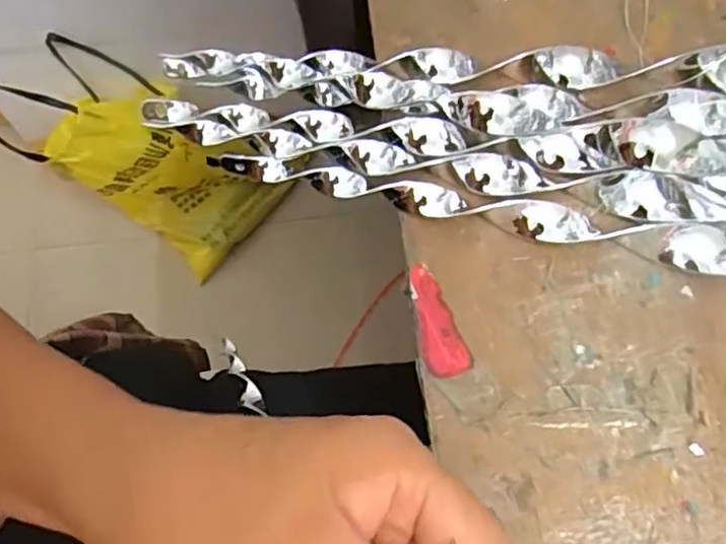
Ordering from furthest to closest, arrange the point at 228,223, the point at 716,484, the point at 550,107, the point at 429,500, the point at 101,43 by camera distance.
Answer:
the point at 228,223, the point at 101,43, the point at 550,107, the point at 716,484, the point at 429,500

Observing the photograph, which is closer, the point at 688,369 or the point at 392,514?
the point at 392,514

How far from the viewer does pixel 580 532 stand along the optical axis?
24.6 centimetres

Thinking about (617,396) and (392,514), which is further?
(617,396)

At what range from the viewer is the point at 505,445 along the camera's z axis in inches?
10.14

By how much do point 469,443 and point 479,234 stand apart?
0.295ft

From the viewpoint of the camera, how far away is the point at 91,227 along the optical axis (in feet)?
3.550

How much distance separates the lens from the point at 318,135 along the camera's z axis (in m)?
0.296

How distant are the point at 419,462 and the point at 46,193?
1081 millimetres

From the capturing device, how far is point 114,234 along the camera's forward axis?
1.076 meters

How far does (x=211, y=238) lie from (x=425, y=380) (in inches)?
32.46

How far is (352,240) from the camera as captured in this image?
1126mm

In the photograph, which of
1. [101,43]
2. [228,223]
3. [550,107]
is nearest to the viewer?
[550,107]

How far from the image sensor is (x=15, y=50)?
831mm

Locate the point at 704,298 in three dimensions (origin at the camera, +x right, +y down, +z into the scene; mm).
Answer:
(144, 11, 277)

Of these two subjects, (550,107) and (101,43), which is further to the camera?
(101,43)

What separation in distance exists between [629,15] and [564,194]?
0.115 metres

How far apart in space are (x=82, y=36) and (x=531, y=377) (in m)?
0.771

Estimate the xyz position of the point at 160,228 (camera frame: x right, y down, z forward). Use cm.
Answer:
(-32.9, -7.0, 106.6)

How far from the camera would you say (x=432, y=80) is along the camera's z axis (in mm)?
303

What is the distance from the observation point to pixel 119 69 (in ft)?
2.900

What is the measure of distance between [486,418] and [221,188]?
87.3cm

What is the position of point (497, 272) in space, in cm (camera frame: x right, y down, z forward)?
(5.8, 0.0, 28.3)
